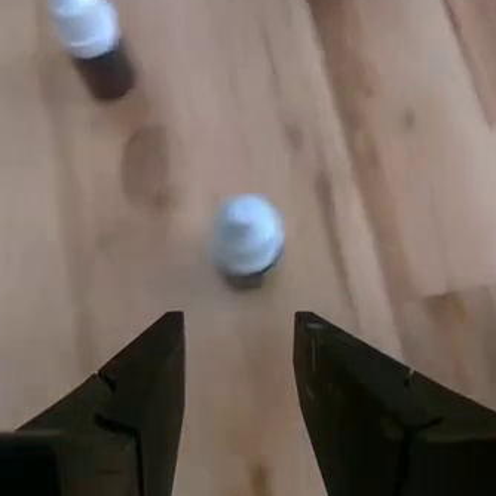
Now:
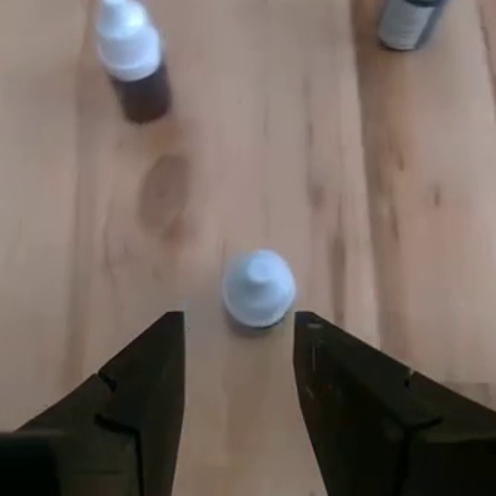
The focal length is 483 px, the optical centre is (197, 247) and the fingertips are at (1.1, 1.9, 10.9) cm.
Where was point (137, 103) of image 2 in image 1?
[103, 79]
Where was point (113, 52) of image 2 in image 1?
[70, 30]
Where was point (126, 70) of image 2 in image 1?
[87, 46]
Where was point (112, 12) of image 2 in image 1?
out of view
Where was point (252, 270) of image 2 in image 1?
[235, 211]
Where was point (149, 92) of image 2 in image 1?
[112, 68]
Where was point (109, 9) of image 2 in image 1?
out of view
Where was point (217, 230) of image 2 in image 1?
[203, 190]
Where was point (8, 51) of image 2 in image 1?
out of view
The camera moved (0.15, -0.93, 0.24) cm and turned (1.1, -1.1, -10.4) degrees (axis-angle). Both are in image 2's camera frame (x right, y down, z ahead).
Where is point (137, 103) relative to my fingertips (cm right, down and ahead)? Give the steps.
In image 1: (103, 79)
Lens distortion: small
With the camera's turn undone = (103, 79) rotated by (-1.1, 1.1, 10.4) degrees = (144, 77)
Disparity in y = 77 - 103 = -26 px
Pixels from centre = 77 - 247 = -170 px
Depth = (focal length * move down - pixels from centre * move ahead) / disparity = (483 * (-0.93) - (-170) * 0.24) / (-26) = (-449.19 - (-40.8)) / (-26) = -408.39 / (-26) = 15.7 cm
Right of the camera = (x - centre x) * depth / focal length = (137 - 197) * 15.7 / 483 = -2.0 cm
Down from the camera = (y - centre y) * depth / focal length = (103 - 247) * 15.7 / 483 = -4.7 cm
Offset = (right, down, depth) - fingertips = (-2.0, -4.7, 15.7) - (1.1, 1.9, 10.9) = (-3.1, -6.6, 4.8) cm
Between the fingers? no
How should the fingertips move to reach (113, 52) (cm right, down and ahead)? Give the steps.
In image 1: (70, 30)
Lens distortion: small
With the camera's turn undone = (70, 30) rotated by (-1.1, 1.1, 10.4) degrees = (121, 24)
Disparity in y = 24 - 52 = -28 px
Pixels from centre = 24 - 247 = -223 px
Depth = (focal length * move down - pixels from centre * move ahead) / disparity = (483 * (-0.93) - (-223) * 0.24) / (-28) = (-449.19 - (-53.52)) / (-28) = -395.67 / (-28) = 14.1 cm
Right of the camera = (x - centre x) * depth / focal length = (113 - 197) * 14.1 / 483 = -2.5 cm
Down from the camera = (y - centre y) * depth / focal length = (52 - 247) * 14.1 / 483 = -5.7 cm
Offset = (right, down, depth) - fingertips = (-2.5, -5.7, 14.1) - (1.1, 1.9, 10.9) = (-3.6, -7.6, 3.2) cm
Between the fingers? no
